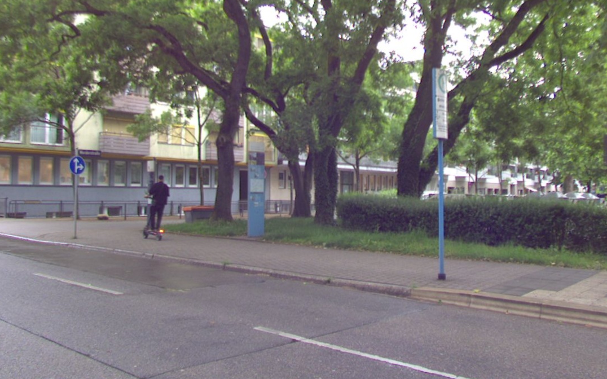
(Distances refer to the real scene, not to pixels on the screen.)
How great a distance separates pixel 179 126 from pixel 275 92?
45.6 ft

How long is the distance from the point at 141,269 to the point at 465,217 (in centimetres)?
881

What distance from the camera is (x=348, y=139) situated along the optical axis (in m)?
26.8

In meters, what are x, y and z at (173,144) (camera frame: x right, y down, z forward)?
(-9.77, -3.27, 42.48)

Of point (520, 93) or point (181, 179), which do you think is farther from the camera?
point (181, 179)

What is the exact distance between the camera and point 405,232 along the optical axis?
52.5ft

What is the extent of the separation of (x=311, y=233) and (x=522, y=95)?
1011 cm

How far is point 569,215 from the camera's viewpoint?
13.6 metres

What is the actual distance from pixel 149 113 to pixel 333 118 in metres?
17.4

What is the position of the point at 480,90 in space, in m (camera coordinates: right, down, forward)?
(6.80, -3.69, 21.35)

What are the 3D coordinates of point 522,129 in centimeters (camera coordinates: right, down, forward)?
(847, -224, 2149)

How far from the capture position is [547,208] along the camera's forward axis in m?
13.6

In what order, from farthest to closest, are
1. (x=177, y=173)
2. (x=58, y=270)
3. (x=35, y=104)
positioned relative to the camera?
1. (x=177, y=173)
2. (x=35, y=104)
3. (x=58, y=270)

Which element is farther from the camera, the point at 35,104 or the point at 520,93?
the point at 35,104

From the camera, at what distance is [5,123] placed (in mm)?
24952

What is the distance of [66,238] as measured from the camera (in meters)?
19.0

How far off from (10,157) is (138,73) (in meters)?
15.4

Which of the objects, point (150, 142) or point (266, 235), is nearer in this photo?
point (266, 235)

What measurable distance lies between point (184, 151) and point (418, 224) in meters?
30.3

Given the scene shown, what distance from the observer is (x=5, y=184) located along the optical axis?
34.4 meters

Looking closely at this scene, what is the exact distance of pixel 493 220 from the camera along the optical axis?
14.2 meters

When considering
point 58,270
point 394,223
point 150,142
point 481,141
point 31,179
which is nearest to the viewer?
point 58,270

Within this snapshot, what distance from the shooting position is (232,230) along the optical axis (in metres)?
18.0
